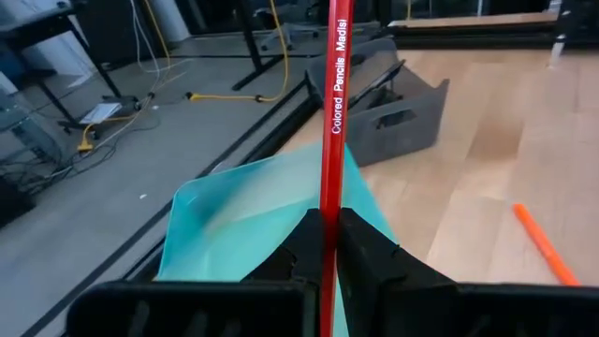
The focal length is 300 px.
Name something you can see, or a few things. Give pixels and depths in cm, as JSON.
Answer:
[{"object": "dark red pencil", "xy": [334, 104], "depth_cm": 9.2}]

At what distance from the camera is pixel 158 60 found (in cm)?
446.4

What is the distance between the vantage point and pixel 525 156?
33.4 centimetres

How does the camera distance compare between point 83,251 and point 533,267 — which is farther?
point 83,251

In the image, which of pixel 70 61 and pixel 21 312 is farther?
pixel 70 61

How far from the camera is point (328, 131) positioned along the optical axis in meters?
0.094

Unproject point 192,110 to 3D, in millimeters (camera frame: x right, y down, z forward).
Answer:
(-1040, -576, 2858)

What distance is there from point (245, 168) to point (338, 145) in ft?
0.824

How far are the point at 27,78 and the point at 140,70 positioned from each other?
123.6cm

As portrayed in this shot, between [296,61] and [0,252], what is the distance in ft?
9.239

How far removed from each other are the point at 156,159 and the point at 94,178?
0.508 metres

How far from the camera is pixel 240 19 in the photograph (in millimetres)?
3050

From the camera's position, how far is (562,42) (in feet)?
1.529

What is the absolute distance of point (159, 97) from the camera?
3309mm

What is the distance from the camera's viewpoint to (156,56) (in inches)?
175.13

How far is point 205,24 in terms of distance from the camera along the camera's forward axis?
14.893ft

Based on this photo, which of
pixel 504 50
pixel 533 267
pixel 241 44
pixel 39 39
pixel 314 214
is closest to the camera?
pixel 314 214

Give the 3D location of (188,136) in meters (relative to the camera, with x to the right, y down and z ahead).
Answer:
(-0.926, -0.290, 2.463)
